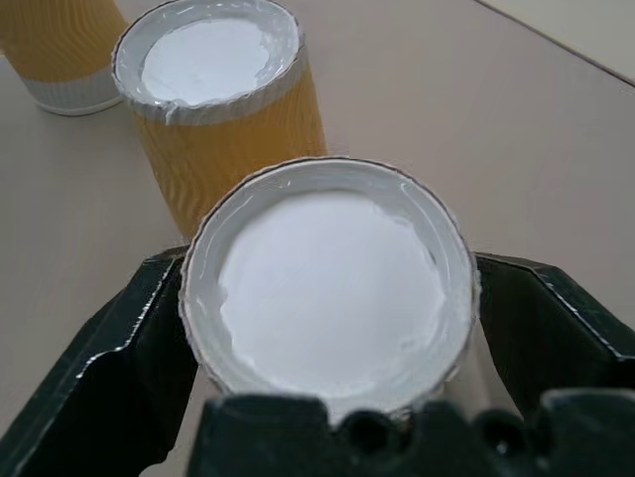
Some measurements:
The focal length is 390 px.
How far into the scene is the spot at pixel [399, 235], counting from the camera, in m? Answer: That's 0.073 meters.
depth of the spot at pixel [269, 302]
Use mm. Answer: Depth: 68 millimeters.
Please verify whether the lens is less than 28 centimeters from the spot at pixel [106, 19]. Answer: yep
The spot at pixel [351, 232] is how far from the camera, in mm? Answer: Its depth is about 74 millimeters.
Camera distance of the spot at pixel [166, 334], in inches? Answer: Looks like 2.8 inches.
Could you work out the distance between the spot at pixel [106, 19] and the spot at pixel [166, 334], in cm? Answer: That's roughly 19.8 centimeters.
